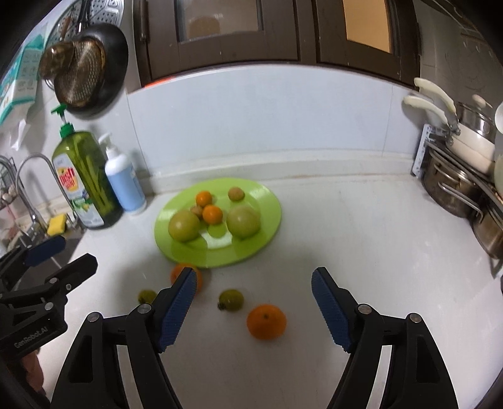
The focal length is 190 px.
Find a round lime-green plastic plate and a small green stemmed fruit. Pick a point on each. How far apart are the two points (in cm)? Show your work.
Round lime-green plastic plate: pixel (267, 201), depth ≈ 34.1 cm
Small green stemmed fruit: pixel (231, 300), depth ≈ 20.1 cm
Difference in the image plane ≈ 12.9 cm
Depth difference = 34.1 − 20.1 = 14.0 cm
Straight-line distance = √(difference in the image plane² + depth difference²) = √(12.9² + 14.0²) = 19.0 cm
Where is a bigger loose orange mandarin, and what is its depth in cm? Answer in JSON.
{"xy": [266, 320], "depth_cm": 17.0}
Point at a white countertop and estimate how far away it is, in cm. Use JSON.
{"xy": [361, 236], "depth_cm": 28.5}
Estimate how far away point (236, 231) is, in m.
0.274
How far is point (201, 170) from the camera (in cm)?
40.2
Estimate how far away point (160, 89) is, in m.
0.287
